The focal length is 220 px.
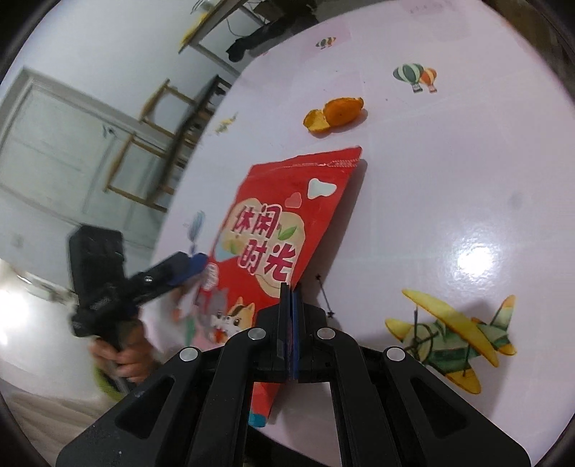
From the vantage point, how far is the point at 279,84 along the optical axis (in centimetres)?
27.8

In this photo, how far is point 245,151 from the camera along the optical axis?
25.6cm

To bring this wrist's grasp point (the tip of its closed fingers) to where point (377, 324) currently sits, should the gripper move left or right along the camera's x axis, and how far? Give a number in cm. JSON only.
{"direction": "right", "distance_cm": 4.3}

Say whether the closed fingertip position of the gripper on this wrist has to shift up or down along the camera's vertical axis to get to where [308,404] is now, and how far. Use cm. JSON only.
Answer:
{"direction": "down", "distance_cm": 6.9}

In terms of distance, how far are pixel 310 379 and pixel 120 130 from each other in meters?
1.722

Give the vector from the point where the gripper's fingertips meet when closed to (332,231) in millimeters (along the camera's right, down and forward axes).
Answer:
(24, -39, 11)

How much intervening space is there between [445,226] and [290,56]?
397mm

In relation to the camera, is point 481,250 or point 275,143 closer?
point 481,250

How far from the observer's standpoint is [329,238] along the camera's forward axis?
14.0 cm

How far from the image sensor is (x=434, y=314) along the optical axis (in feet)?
0.284

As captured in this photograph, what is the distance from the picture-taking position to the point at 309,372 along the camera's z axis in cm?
6.5

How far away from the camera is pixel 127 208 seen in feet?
4.183

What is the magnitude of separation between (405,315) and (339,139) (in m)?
0.138

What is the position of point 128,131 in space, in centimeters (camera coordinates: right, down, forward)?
(-110.1, -69.4, 103.9)

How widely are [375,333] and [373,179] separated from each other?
93 mm

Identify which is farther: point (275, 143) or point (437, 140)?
point (275, 143)

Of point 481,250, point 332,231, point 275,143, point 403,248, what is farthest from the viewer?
point 275,143

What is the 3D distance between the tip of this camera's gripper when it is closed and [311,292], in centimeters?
1.2

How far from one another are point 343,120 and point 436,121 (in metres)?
0.075

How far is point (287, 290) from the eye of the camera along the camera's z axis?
0.116 m

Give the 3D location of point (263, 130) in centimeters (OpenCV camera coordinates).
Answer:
(-3.6, -12.9, 24.7)

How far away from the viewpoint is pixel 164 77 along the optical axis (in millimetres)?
1032

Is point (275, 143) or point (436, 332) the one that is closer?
point (436, 332)

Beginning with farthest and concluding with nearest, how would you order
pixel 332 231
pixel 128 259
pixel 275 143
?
pixel 128 259, pixel 275 143, pixel 332 231

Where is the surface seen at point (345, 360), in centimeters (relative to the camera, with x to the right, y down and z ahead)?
(1.7, 4.1, 6.3)

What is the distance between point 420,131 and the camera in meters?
0.120

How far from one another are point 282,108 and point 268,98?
6.5 cm
